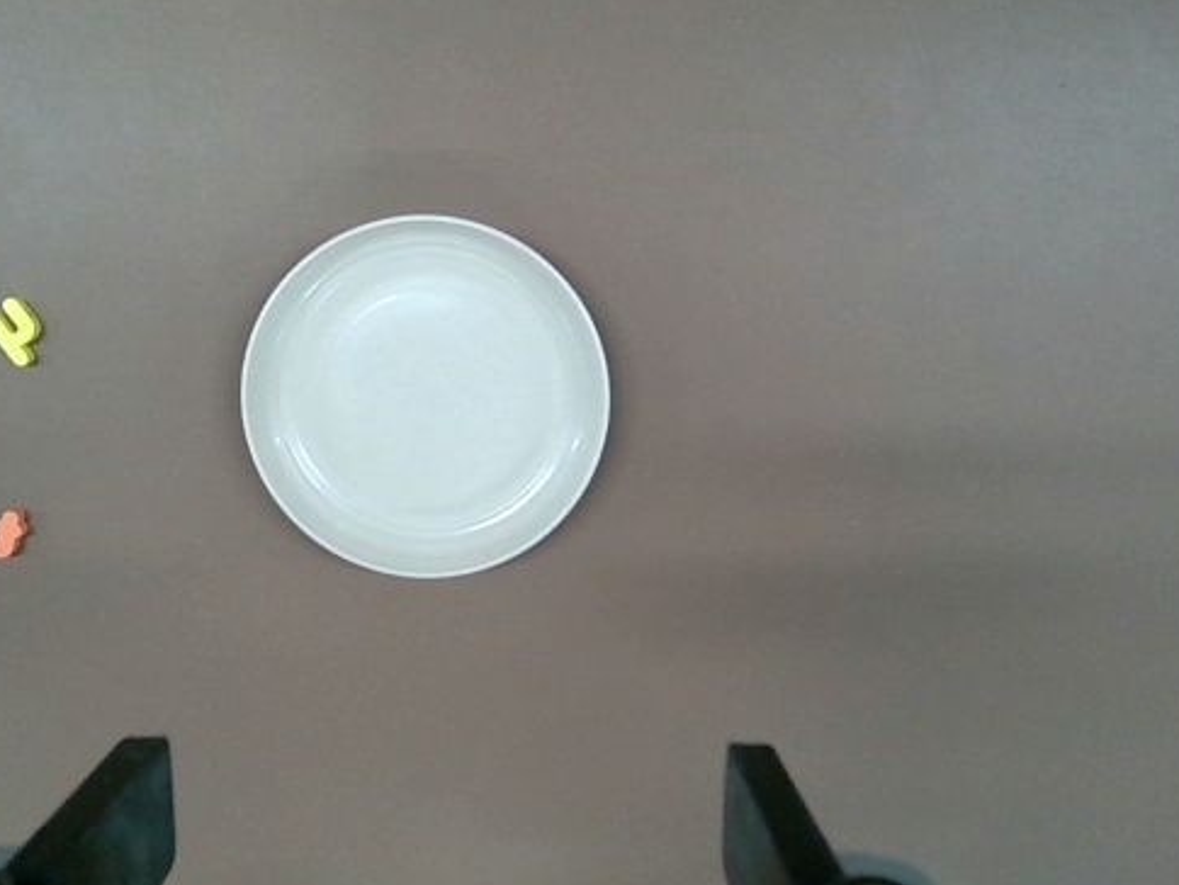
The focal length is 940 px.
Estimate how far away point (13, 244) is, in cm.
51.5
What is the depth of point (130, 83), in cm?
50.1
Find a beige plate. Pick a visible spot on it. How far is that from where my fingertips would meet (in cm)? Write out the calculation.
Where the fingertips would meet: at (457, 764), depth ~ 16.4 cm
Beige plate: at (429, 395), depth ~ 52.7 cm
Ahead = object depth - fingertip depth = 52.7 - 16.4 = 36.3 cm
Right of the fingertips ~ -3.9 cm
Down from the fingertips ~ -7.5 cm
Distance = sqrt(ahead**2 + right**2 + down**2) = sqrt(36.3**2 + (-3.9)**2 + (-7.5)**2) = 37.3 cm
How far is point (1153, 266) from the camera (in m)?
0.524
